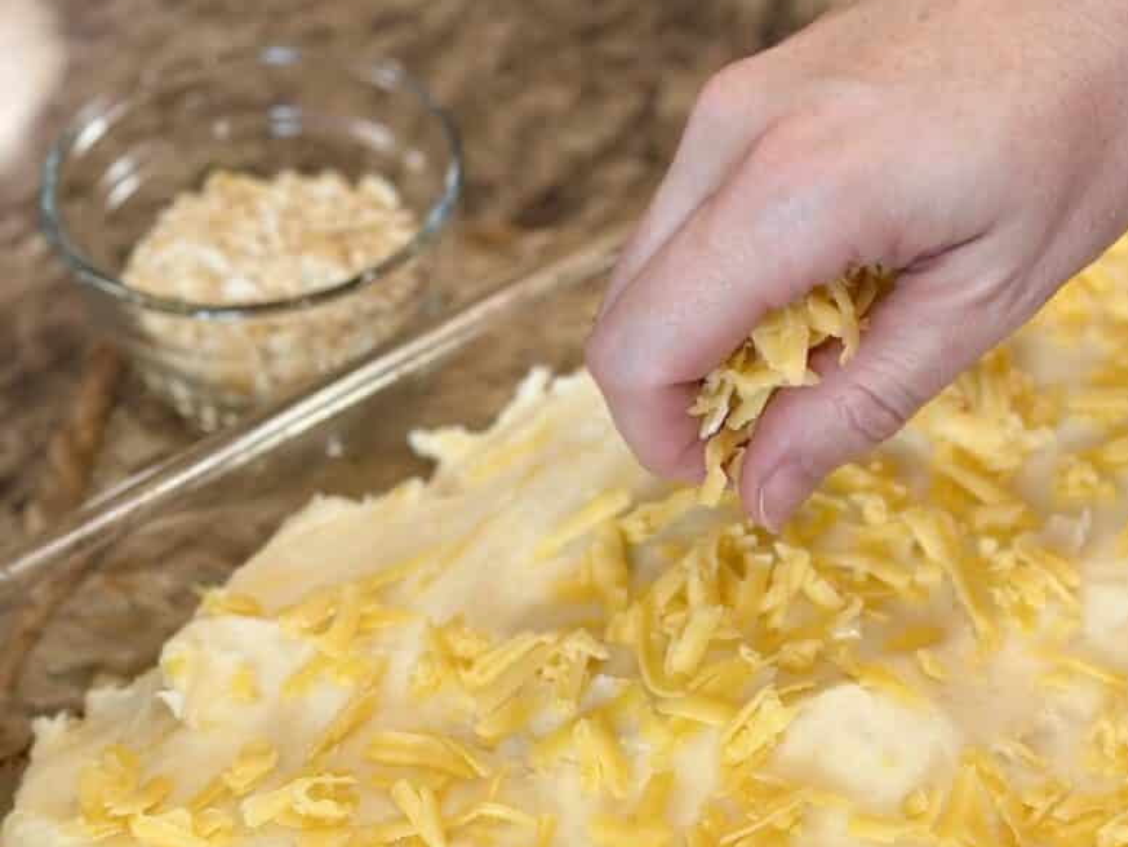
<question>Edge to edge, how wide is the small glass bowl (meters)?</question>
<answer>0.103 m.</answer>
<question>what depth is the pile of shredded cheese in hand located at (778, 368) at
I need it in meters.</question>
<answer>0.578 m.</answer>
<question>Based on this photo, what's the distance between the pile of shredded cheese in hand located at (778, 368) and the small glass bowl located at (260, 144) (meters)?</question>
<answer>0.319 m.</answer>
<question>Let me know the depth of the small glass bowl. I need it in meters.</question>
<answer>0.857 m.</answer>
